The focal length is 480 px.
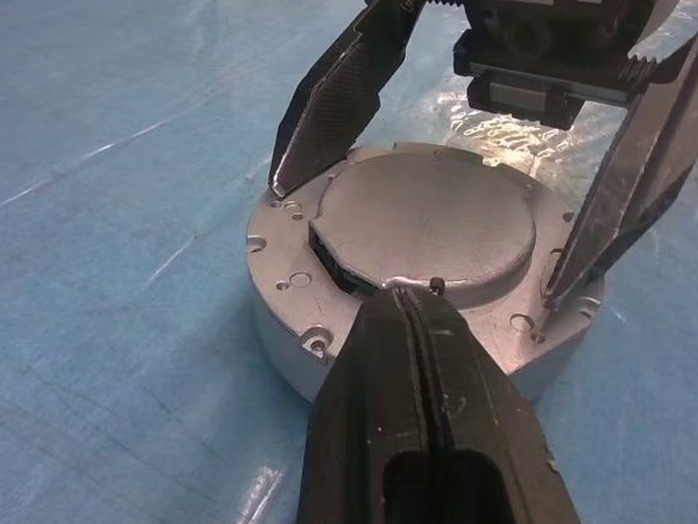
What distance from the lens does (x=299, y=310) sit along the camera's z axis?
0.359ft

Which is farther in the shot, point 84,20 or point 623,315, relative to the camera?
point 84,20

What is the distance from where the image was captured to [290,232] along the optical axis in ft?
0.415

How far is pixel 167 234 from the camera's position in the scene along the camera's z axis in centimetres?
17.4

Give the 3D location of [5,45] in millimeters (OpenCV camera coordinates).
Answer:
(-208, -131, 282)

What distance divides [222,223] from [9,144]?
0.115 m

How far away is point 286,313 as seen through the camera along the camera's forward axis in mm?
109

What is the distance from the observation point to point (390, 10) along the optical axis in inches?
5.72

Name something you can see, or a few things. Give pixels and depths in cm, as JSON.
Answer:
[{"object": "motor housing", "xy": [290, 295], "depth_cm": 11.2}]

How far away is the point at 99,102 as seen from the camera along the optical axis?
0.240 meters

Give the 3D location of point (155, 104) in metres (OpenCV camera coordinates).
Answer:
(-0.100, -0.081, 0.244)

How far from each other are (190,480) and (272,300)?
0.049 meters

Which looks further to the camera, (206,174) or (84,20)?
(84,20)

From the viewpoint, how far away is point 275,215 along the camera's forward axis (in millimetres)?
131

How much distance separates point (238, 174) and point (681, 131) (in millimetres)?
159

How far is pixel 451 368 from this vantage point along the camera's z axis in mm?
68

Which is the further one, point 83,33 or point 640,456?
point 83,33

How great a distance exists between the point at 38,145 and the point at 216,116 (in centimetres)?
8.1
